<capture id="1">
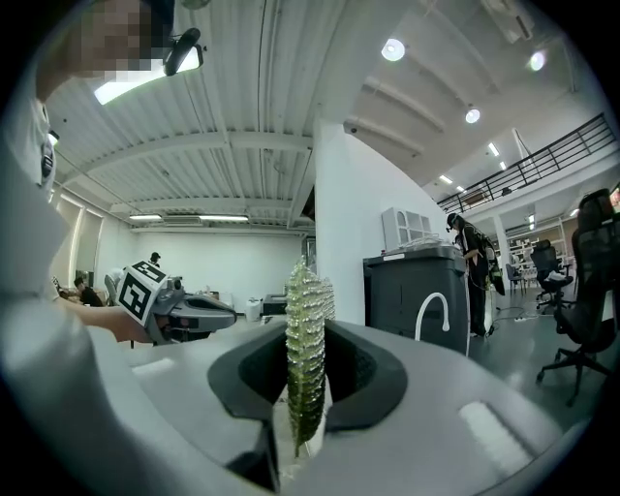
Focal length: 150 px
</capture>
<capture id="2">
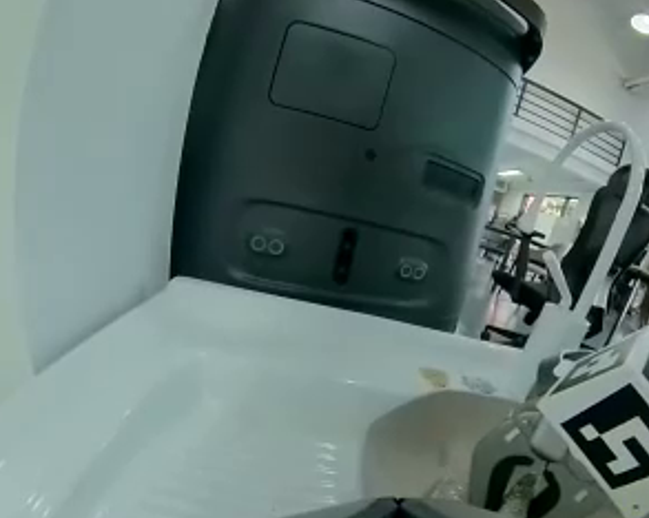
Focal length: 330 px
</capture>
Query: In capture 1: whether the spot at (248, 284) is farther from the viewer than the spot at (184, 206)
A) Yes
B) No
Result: A)
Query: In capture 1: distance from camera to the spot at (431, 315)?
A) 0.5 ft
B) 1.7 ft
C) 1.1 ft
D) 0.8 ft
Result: B)
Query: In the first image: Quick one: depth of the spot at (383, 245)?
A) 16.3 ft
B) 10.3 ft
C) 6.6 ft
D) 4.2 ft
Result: C)
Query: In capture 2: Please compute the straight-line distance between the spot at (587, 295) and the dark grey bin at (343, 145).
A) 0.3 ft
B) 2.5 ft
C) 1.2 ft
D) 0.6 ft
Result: C)
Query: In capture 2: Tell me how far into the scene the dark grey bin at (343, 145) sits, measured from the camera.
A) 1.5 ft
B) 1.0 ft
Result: A)
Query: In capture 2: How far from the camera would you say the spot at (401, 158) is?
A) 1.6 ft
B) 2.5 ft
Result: A)
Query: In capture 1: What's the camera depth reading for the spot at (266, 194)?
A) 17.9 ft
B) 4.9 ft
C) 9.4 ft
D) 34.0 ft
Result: C)
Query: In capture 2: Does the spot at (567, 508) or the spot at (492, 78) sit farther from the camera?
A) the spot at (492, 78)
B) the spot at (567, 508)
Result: A)
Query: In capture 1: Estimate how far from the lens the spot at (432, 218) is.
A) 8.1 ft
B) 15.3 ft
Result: A)
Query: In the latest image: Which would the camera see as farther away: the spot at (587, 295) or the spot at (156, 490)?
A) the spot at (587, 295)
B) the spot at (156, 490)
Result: A)
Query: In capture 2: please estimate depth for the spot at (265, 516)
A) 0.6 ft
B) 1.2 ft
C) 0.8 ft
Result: A)
